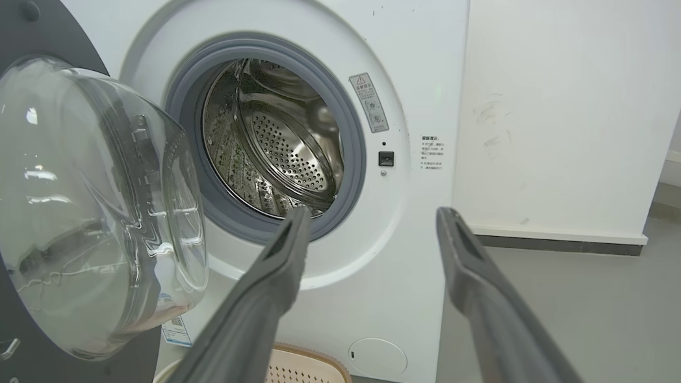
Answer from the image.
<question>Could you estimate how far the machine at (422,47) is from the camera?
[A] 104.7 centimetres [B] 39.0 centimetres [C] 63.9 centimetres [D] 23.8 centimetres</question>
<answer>B</answer>
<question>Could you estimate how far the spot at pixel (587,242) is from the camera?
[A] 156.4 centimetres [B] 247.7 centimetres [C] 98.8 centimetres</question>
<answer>C</answer>
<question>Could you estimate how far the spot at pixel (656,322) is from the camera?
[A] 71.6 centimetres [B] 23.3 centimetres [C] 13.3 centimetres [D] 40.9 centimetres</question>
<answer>A</answer>
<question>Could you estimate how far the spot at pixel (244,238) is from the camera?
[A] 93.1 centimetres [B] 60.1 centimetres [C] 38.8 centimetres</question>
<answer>B</answer>
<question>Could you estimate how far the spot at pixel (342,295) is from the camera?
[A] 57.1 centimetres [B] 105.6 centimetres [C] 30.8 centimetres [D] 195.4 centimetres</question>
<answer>A</answer>
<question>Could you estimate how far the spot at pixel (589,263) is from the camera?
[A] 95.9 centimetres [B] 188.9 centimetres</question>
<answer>A</answer>
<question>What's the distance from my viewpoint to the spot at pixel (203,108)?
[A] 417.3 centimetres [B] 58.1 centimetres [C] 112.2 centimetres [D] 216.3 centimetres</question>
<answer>B</answer>
